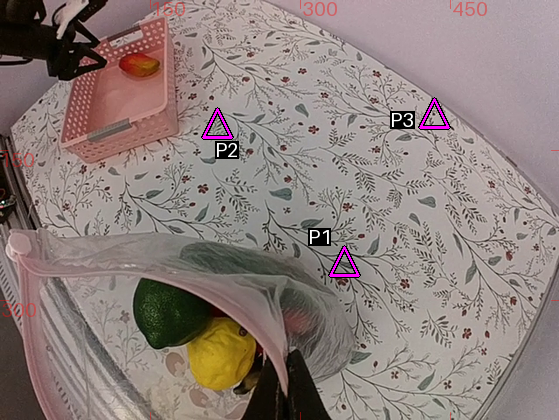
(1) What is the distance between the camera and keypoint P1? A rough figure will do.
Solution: Somewhere near 40 cm.
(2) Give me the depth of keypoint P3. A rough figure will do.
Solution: I'd estimate 48 cm.
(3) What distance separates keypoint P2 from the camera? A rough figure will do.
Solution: It's roughly 49 cm from the lens.
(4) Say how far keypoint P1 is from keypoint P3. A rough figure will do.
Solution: About 33 cm apart.
